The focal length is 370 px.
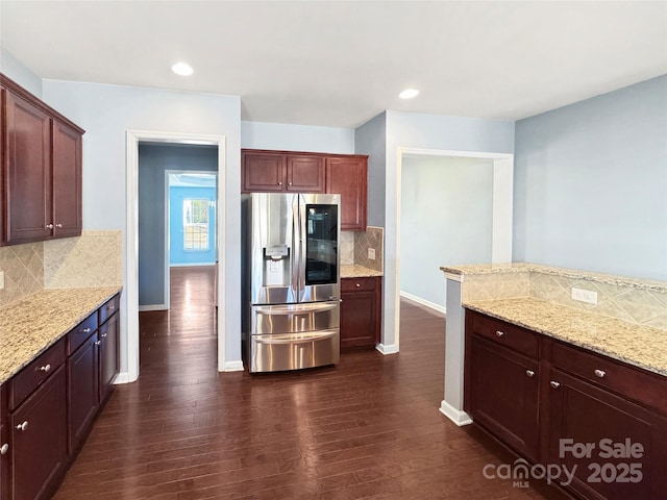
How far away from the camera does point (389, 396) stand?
314cm

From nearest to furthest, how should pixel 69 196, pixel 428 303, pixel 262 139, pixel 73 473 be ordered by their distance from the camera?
pixel 73 473 < pixel 69 196 < pixel 262 139 < pixel 428 303

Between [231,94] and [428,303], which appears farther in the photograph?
[428,303]

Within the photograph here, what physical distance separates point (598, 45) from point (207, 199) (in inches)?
460

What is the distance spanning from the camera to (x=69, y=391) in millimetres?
2076

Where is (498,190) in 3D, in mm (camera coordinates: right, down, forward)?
(2013, -730, 4457)

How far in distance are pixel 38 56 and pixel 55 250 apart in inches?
58.0

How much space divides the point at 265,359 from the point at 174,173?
162 inches

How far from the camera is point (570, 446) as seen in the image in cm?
190

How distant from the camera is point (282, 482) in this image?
6.85 ft

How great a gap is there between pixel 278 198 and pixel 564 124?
9.68ft

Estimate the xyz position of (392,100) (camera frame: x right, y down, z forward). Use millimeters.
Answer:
(581, -1476, 3609)

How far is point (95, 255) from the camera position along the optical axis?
3.19m

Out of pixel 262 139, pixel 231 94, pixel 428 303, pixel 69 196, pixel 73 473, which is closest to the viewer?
pixel 73 473

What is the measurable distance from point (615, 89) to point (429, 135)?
1.66 metres

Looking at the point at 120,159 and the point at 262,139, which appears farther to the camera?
the point at 262,139

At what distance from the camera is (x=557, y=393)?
196 cm

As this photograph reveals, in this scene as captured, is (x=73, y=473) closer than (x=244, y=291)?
Yes

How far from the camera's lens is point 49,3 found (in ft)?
6.52

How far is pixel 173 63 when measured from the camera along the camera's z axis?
272 centimetres

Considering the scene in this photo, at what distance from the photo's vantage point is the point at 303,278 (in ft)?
11.7

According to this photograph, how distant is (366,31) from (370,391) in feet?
9.11

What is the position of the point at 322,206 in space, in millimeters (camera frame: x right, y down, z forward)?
(-109, -431, 3643)
